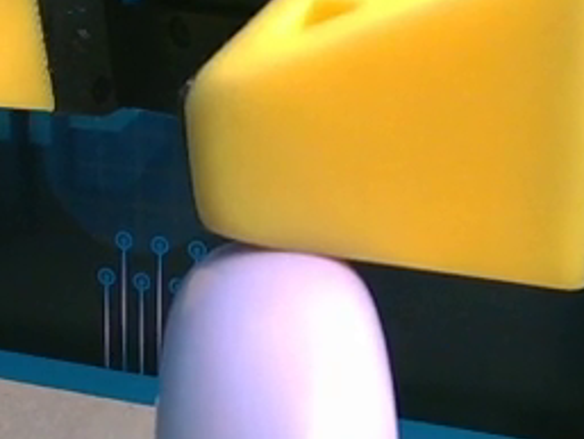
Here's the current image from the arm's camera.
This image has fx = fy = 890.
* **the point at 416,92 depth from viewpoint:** 0.073 meters.
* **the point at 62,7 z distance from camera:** 0.174 meters.
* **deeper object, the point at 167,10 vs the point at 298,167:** The point at 167,10.
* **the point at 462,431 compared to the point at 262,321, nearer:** The point at 262,321.
